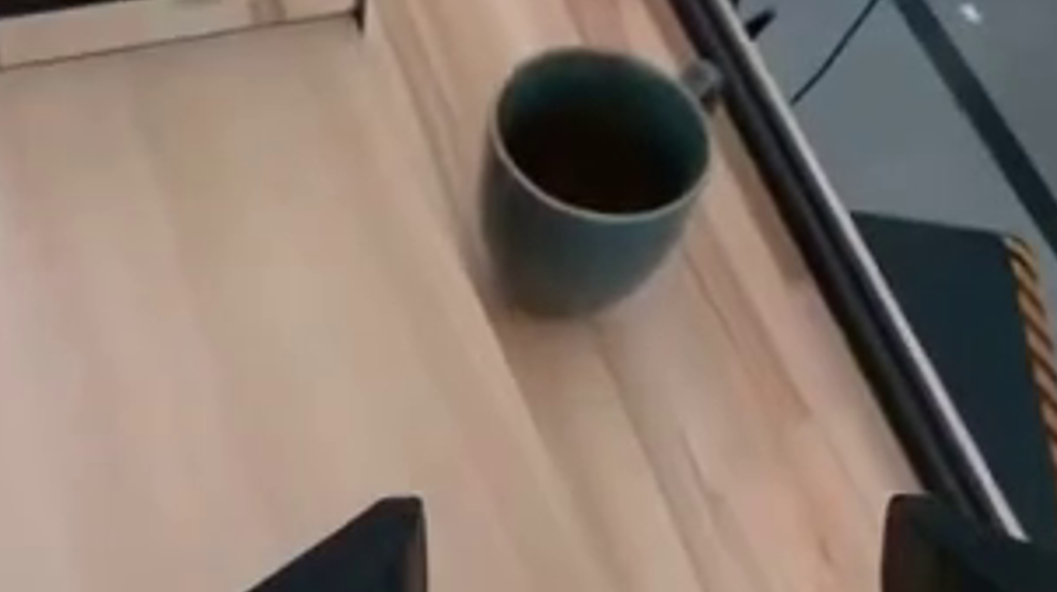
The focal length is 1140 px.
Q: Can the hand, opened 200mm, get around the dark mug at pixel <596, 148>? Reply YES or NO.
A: YES
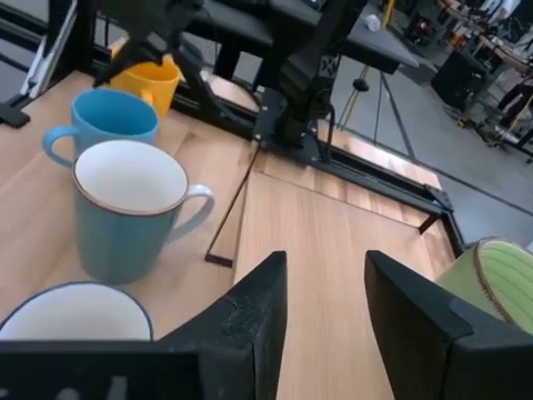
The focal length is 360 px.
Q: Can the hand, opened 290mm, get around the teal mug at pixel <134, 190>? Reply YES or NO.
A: YES
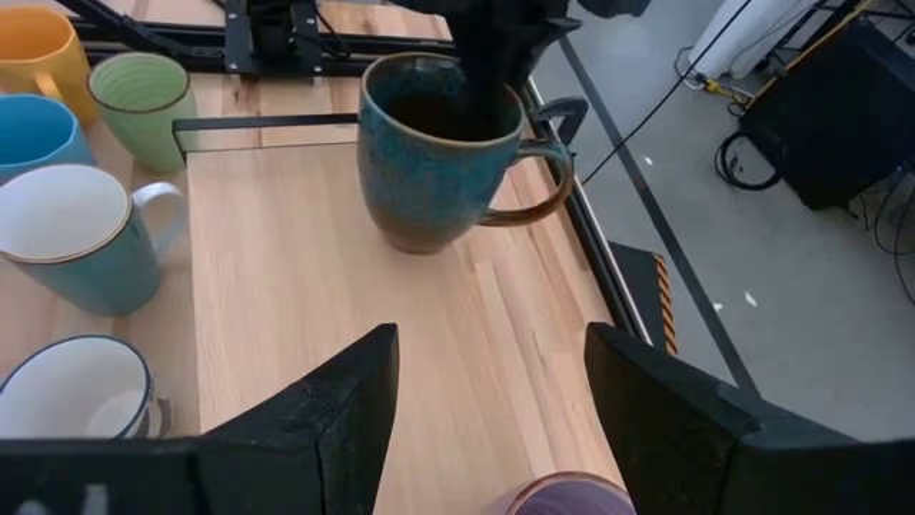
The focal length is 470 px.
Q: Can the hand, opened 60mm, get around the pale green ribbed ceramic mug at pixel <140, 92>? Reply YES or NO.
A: NO
